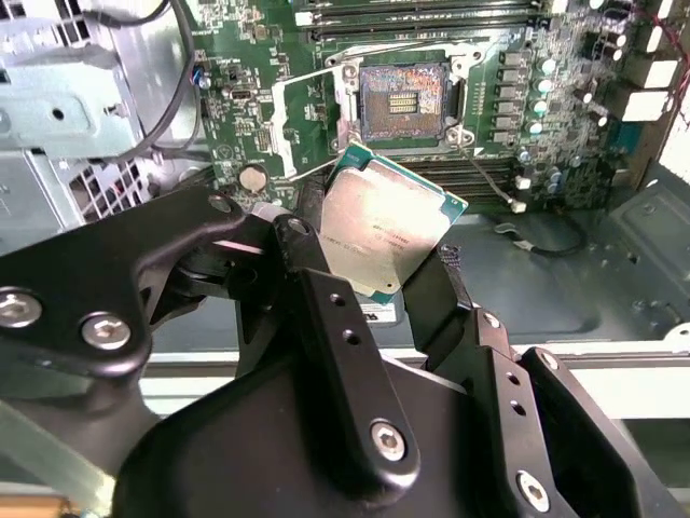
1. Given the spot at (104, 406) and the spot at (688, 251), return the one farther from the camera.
The spot at (688, 251).
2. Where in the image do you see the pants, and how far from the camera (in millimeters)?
The camera can't see the pants from here.
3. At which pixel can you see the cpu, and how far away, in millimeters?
(387, 231), 145 mm
